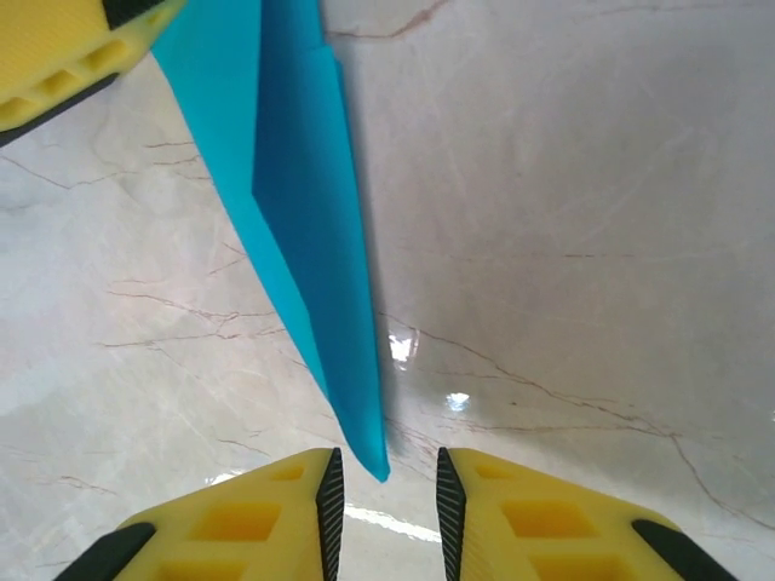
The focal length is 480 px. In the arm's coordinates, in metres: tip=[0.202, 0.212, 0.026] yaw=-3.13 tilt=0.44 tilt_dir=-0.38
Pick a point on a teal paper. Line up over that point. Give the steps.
Teal paper: at (251, 69)
Going straight down, the gripper lands at: (422, 421)
Offset right in the image ~ -0.035 m
Offset up in the image ~ 0.076 m
Image right, in the arm's axes = (cos(yaw), sin(yaw)) = (cos(-3.13), sin(-3.13)) = (-1.000, -0.012)
Image up, in the arm's axes = (-sin(yaw), cos(yaw)) = (0.012, -1.000)
Move = offset right * image right + offset up * image up = -0.035 * (-1.000, -0.012) + 0.076 * (0.012, -1.000) = (0.036, -0.076) m
Goal = tip + move = (0.202, 0.212) + (0.036, -0.076) = (0.238, 0.136) m
Length of the move = sqrt(0.036**2 + (-0.076)**2) = 0.084 m
Already lined up (within 0.02 m)? 0.084 >= 0.02, so no
